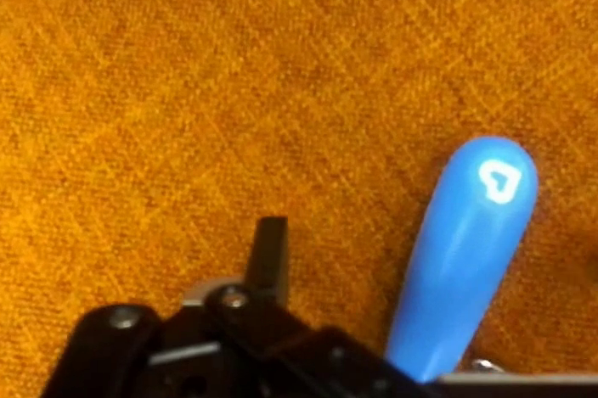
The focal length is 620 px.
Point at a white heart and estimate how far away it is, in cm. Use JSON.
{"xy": [514, 179], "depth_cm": 14.7}
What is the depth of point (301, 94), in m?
0.174
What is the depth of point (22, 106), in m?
0.179
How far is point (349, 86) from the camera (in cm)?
17.3
